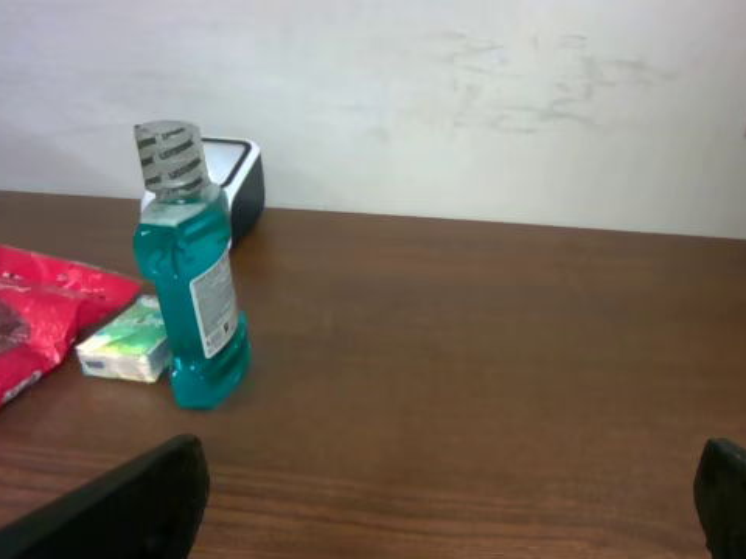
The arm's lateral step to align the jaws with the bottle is 146 millimetres to the left.
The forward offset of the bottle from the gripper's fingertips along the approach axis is 184 millimetres.
